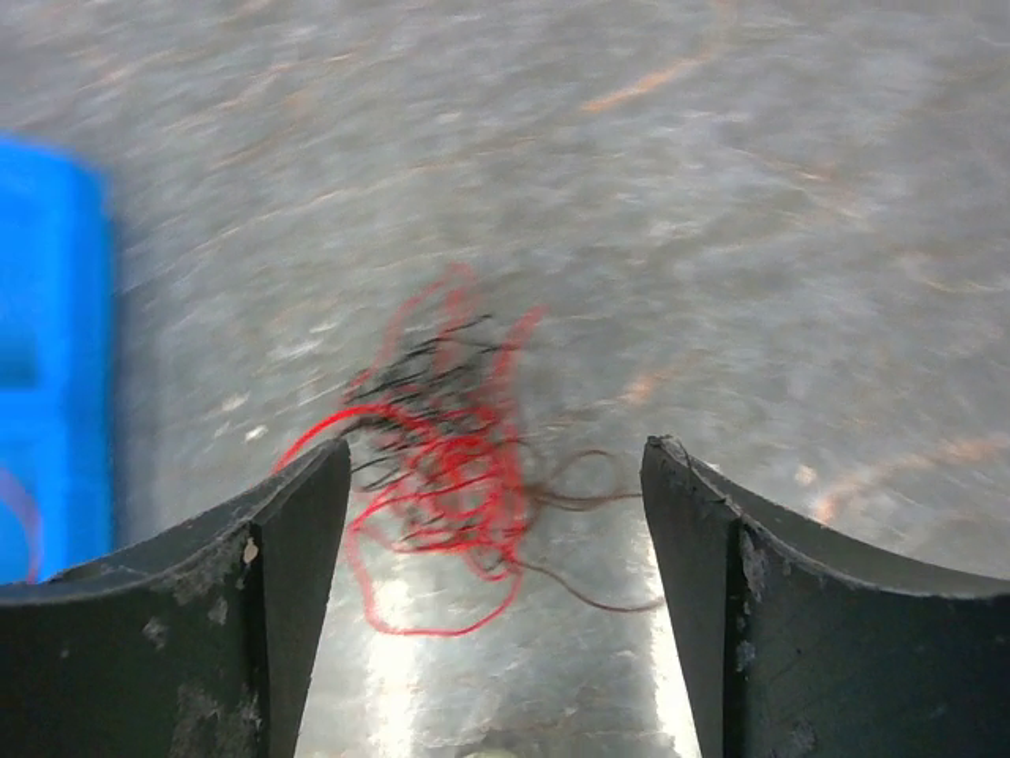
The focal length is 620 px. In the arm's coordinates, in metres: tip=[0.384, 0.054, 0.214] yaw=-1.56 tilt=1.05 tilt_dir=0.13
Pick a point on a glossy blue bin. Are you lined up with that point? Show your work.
Glossy blue bin: pixel (54, 220)
Where the gripper would land if lowered straight down: (562, 466)
Gap right in the picture ≈ -0.283 m
Gap up in the picture ≈ 0.141 m
Picture right, in the arm's axes = (cos(yaw), sin(yaw)) = (cos(-1.56), sin(-1.56)) = (0.011, -1.000)
Picture up, in the arm's axes = (-sin(yaw), cos(yaw)) = (1.000, 0.011)
Move = gap right × picture right + gap up × picture up = -0.283 × (0.011, -1.000) + 0.141 × (1.000, 0.011) = (0.138, 0.285) m
Goal = tip + move = (0.384, 0.054) + (0.138, 0.285) = (0.522, 0.339) m
Length of the move = √(0.138² + 0.285²) = 0.317 m
Lined up (within 0.02 m)? 0.317 ≥ 0.02, so no
